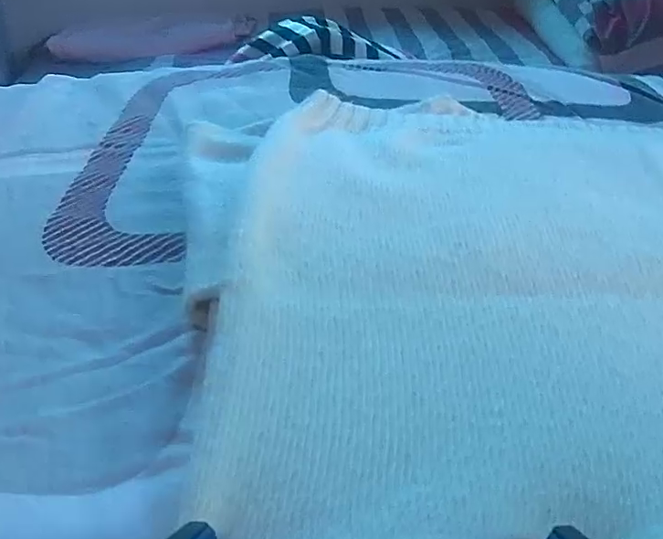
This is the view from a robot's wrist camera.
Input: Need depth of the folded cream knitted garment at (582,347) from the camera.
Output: 20.3 cm
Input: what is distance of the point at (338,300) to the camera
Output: 22.5 cm
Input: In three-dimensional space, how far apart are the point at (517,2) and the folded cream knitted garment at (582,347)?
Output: 173.9 cm
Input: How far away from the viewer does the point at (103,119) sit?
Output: 41.3 cm
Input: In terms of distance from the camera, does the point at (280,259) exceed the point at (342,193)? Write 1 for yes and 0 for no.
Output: 0
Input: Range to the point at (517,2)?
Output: 171.0 cm
